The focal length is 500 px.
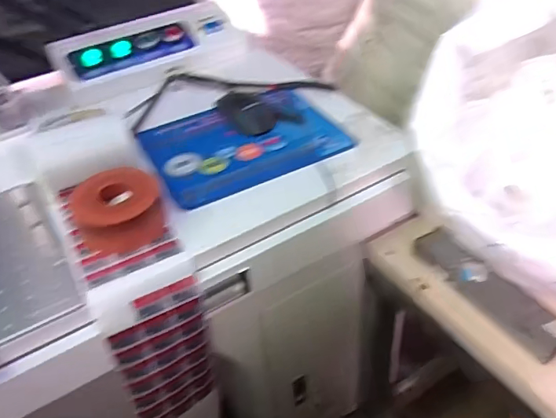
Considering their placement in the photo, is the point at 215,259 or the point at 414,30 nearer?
the point at 215,259

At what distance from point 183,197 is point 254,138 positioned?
0.15 m

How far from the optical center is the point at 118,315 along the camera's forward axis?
498 mm

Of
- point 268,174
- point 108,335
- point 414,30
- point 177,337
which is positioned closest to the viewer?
point 108,335

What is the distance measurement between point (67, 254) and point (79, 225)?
3.3 centimetres

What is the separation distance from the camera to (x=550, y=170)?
21.54 inches

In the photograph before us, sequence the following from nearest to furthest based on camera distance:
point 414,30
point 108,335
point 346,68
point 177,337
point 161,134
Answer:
point 108,335 → point 177,337 → point 161,134 → point 414,30 → point 346,68

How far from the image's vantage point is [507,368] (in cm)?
53.4

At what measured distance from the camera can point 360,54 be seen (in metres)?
1.13

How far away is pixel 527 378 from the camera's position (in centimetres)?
52.2

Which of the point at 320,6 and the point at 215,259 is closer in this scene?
the point at 215,259

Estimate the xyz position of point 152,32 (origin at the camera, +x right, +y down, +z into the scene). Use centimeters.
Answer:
(-21.4, -30.1, 84.9)

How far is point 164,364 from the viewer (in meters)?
0.56

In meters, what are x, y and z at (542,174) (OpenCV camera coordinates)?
(0.290, -0.038, 0.547)

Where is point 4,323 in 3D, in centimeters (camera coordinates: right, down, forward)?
(-26.1, 10.9, 47.5)

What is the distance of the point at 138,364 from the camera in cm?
53.7

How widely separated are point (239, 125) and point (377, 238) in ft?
0.81

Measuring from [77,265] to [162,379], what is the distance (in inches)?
6.37

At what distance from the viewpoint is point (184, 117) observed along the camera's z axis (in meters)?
0.75

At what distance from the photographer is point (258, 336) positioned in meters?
0.69

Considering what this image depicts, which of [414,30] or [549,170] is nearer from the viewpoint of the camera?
[549,170]

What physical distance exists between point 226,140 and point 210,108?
9.2 cm

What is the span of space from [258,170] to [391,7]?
54.4cm
